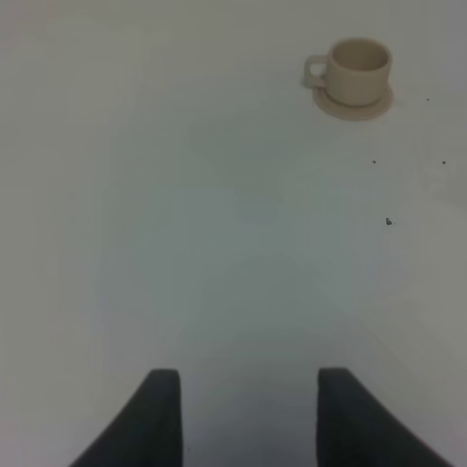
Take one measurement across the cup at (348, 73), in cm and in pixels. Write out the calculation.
Physical size: about 6.0 cm
Opposite edges: (348, 39), (348, 106)
Size in pixels = 106 - 39 = 67 px
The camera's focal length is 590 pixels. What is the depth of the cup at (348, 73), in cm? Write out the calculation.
Distance from the camera = focal length * physical size / size in pixels = 590 * 6.0 / 67 = 52.8 cm
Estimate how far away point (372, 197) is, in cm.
47.7
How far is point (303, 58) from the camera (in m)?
0.592
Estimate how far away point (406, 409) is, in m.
0.365
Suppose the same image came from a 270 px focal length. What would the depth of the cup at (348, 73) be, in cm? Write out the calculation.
Distance from the camera = focal length * physical size / size in pixels = 270 * 6.0 / 67 = 24.2 cm
